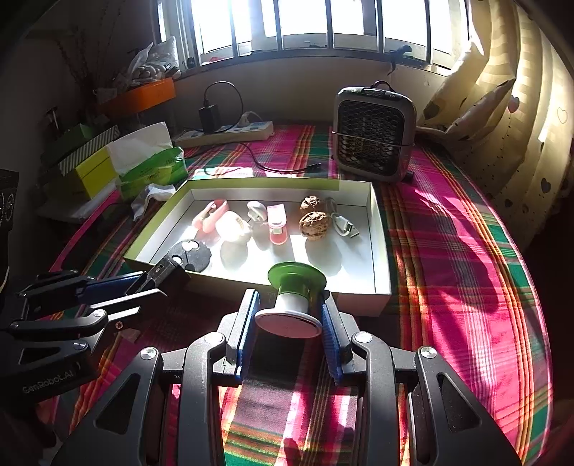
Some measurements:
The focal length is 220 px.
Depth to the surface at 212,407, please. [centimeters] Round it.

5 cm

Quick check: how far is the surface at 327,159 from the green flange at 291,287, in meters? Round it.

0.31 m

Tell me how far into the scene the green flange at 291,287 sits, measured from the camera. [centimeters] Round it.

11 cm

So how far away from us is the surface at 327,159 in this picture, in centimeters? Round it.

36 cm

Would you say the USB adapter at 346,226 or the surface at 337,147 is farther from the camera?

the surface at 337,147

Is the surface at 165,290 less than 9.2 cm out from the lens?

no

